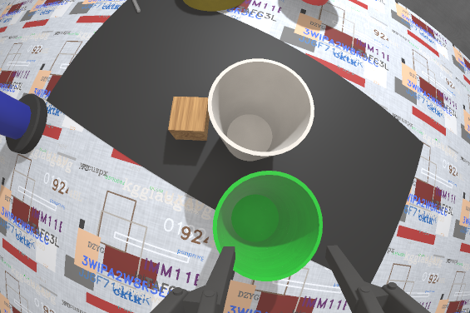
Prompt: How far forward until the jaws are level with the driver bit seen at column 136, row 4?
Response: 0.154m

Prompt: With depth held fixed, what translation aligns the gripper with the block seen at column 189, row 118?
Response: Left: 0.085m, up: 0.095m

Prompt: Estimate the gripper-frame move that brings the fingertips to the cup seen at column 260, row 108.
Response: Left: 0.015m, up: 0.107m, forward: 0.118m

